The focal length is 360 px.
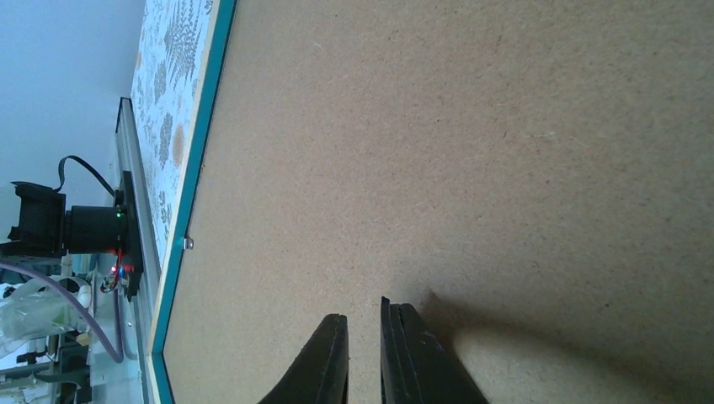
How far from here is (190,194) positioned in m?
0.257

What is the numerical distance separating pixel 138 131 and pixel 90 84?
0.210 m

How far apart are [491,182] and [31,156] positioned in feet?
2.809

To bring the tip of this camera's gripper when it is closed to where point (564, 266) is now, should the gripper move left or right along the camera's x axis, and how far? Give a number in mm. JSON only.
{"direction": "right", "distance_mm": 38}

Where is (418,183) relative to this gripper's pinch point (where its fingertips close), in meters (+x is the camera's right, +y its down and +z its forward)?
(0.015, -0.040, 0.004)

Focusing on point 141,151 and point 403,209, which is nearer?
point 403,209

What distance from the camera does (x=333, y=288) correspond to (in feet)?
0.418

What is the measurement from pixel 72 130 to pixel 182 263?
58.5 cm

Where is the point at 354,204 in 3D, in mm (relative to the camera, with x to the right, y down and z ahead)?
(-1, 0, 120)

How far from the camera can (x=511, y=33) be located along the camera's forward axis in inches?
3.08

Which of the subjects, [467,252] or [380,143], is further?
[380,143]

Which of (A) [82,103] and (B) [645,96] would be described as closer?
(B) [645,96]

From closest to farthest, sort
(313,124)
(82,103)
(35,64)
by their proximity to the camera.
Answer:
(313,124) → (35,64) → (82,103)

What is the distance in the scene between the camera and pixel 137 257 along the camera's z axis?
1.405 feet

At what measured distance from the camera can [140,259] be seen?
429mm

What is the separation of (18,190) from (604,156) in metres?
0.531

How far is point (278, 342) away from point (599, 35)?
150mm

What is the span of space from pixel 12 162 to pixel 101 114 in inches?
6.74

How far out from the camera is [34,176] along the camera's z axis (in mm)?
682

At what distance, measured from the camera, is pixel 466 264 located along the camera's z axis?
8.7 cm

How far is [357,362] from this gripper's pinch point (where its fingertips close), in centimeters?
2.5

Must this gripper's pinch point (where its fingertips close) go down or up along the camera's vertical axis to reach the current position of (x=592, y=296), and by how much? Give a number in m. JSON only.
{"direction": "up", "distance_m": 0.017}

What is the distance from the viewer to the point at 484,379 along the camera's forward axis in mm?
82

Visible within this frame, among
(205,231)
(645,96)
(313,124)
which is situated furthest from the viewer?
(205,231)

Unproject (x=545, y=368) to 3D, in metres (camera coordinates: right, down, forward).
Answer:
(0.037, 0.033, 0.072)

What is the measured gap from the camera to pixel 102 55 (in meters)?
0.605

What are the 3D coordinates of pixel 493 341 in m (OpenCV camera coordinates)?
(0.030, 0.030, 0.080)
